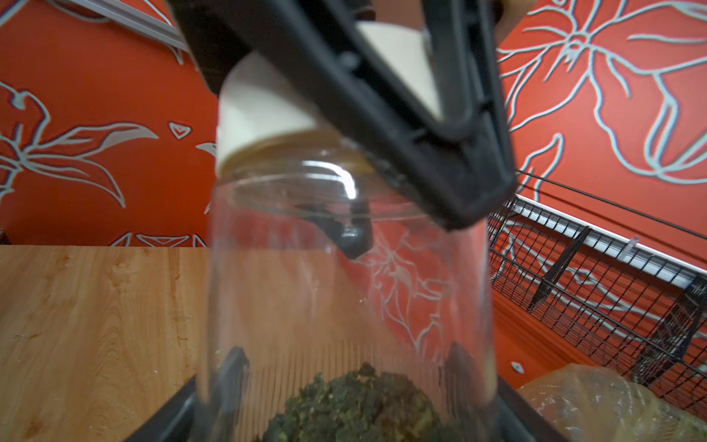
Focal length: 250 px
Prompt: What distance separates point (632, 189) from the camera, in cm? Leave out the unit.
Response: 37

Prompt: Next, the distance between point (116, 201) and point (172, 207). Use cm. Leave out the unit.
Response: 10

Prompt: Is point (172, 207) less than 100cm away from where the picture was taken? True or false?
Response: True

